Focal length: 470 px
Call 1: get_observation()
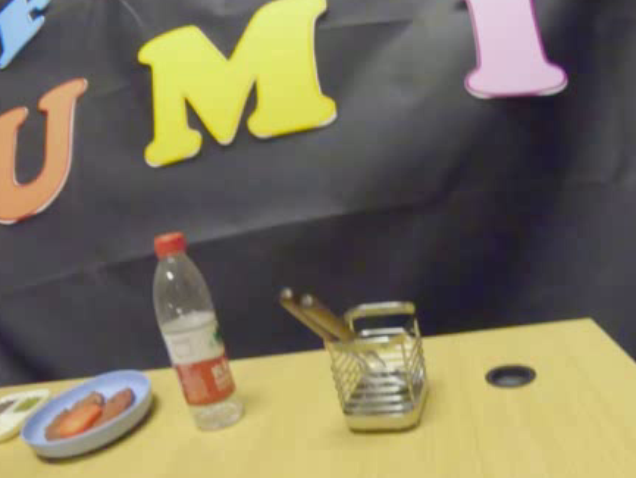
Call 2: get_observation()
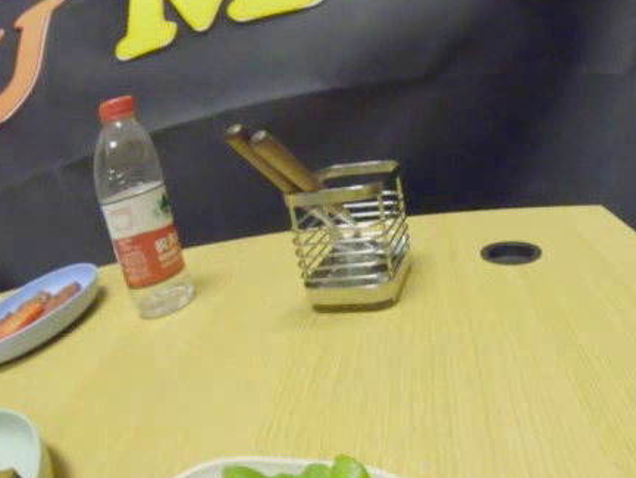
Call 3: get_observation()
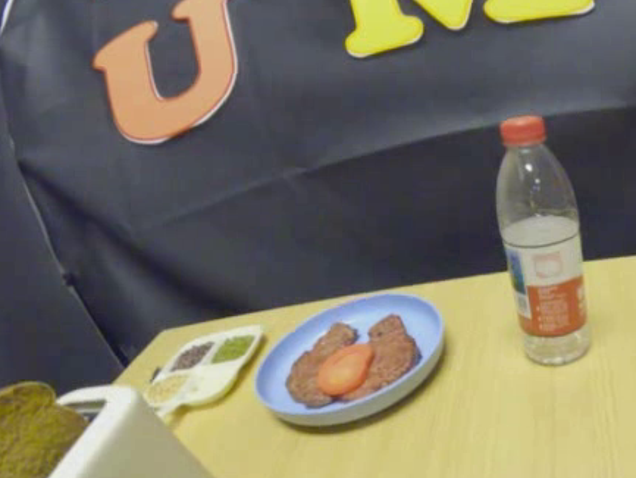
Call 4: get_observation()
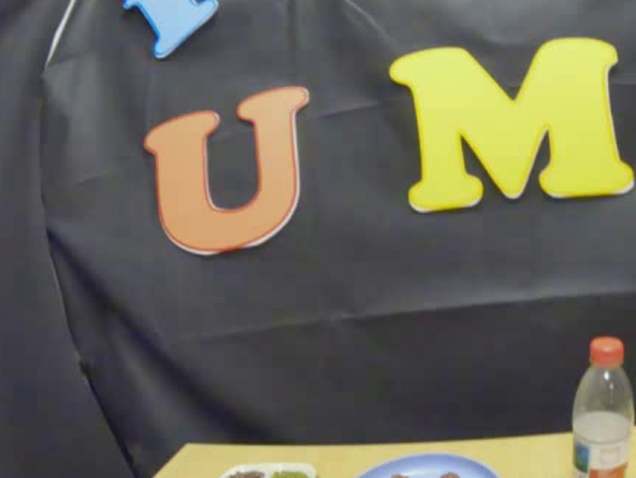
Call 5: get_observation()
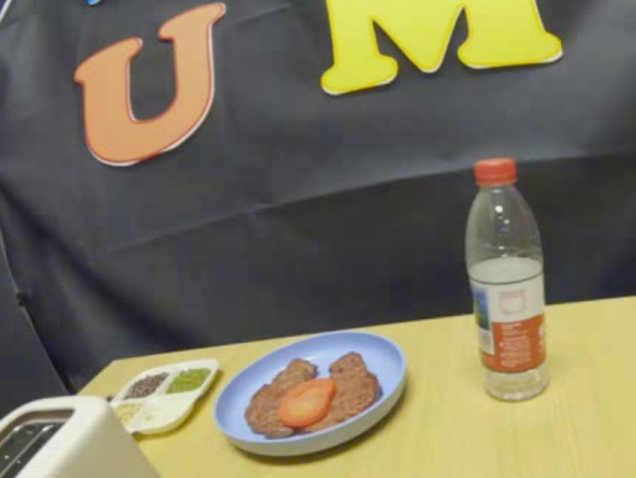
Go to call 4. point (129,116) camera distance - 896 mm
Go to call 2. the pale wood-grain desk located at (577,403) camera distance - 200 mm
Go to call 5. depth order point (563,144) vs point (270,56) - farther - Point (270,56)
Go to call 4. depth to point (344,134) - 786 mm
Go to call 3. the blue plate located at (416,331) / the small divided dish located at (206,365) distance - 287 mm
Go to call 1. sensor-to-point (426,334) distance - 767 mm
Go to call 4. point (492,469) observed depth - 475 mm
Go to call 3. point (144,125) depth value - 824 mm
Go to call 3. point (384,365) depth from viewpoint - 436 mm
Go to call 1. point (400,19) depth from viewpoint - 735 mm
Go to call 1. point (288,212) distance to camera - 797 mm
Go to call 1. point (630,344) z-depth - 679 mm
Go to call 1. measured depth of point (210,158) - 830 mm
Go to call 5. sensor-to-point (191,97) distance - 774 mm
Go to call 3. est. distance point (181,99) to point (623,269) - 767 mm
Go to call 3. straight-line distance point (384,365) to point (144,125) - 685 mm
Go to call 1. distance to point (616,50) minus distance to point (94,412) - 90 mm
